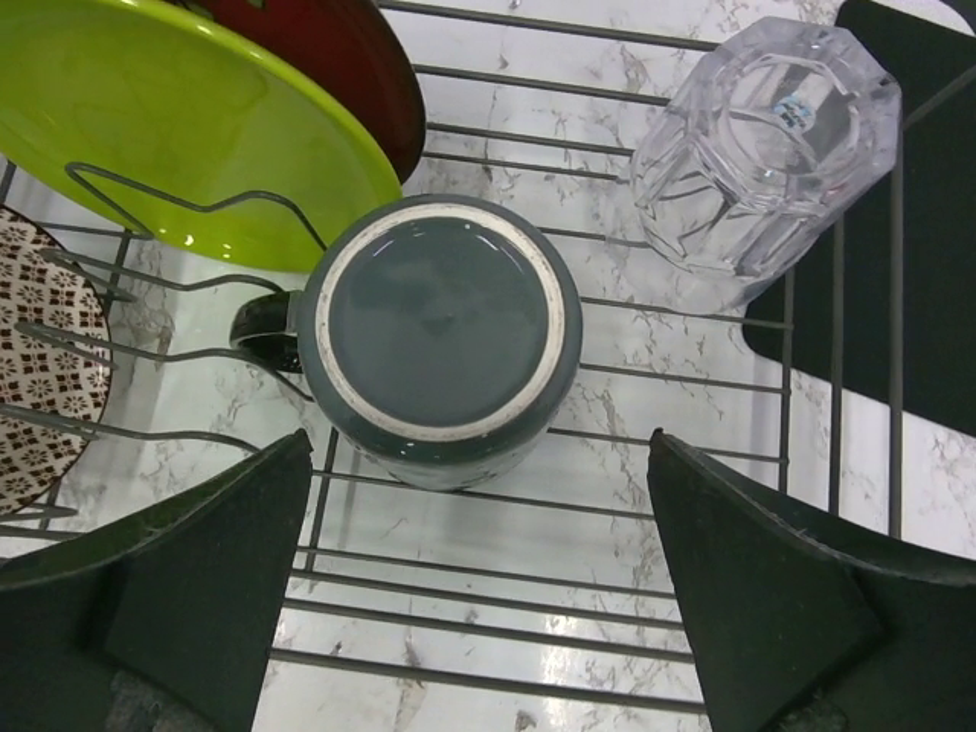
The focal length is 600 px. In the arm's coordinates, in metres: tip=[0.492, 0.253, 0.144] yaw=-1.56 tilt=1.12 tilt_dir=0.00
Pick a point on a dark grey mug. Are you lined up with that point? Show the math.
Dark grey mug: pixel (432, 334)
Spot straight below the gripper: (476, 456)
Gap right in the image ≈ -0.013 m
Gap up in the image ≈ 0.033 m
Image right, in the arm's axes = (cos(yaw), sin(yaw)) = (cos(-1.56), sin(-1.56)) = (0.011, -1.000)
Image up, in the arm's axes = (-sin(yaw), cos(yaw)) = (1.000, 0.011)
Move = gap right × image right + gap up × image up = -0.013 × (0.011, -1.000) + 0.033 × (1.000, 0.011) = (0.033, 0.013) m
Target = tip + move = (0.492, 0.253) + (0.033, 0.013) = (0.525, 0.266) m
Distance to move = √(0.033² + 0.013²) = 0.035 m
Lined up (within 0.02 m)? 0.035 ≥ 0.02, so no
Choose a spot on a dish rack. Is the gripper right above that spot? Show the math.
Dish rack: pixel (626, 624)
Spot straight below the gripper: (476, 456)
Gap right in the image ≈ 0.066 m
Gap up in the image ≈ -0.062 m
Image right, in the arm's axes = (cos(yaw), sin(yaw)) = (cos(-1.56), sin(-1.56)) = (0.011, -1.000)
Image up, in the arm's axes = (-sin(yaw), cos(yaw)) = (1.000, 0.011)
Move = gap right × image right + gap up × image up = 0.066 × (0.011, -1.000) + (-0.062) × (1.000, 0.011) = (-0.061, -0.067) m
Target = tip + move = (0.492, 0.253) + (-0.061, -0.067) = (0.431, 0.186) m
Distance to move = √((-0.061)² + (-0.067)²) = 0.091 m
Lined up (within 0.02 m)? 0.091 ≥ 0.02, so no
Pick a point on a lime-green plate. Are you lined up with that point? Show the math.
Lime-green plate: pixel (141, 90)
Spot straight below the gripper: (476, 456)
Gap right in the image ≈ -0.099 m
Gap up in the image ≈ 0.105 m
Image right, in the arm's axes = (cos(yaw), sin(yaw)) = (cos(-1.56), sin(-1.56)) = (0.011, -1.000)
Image up, in the arm's axes = (-sin(yaw), cos(yaw)) = (1.000, 0.011)
Move = gap right × image right + gap up × image up = -0.099 × (0.011, -1.000) + 0.105 × (1.000, 0.011) = (0.104, 0.100) m
Target = tip + move = (0.492, 0.253) + (0.104, 0.100) = (0.596, 0.353) m
Distance to move = √(0.104² + 0.100²) = 0.144 m
Lined up (within 0.02 m)? 0.144 ≥ 0.02, so no
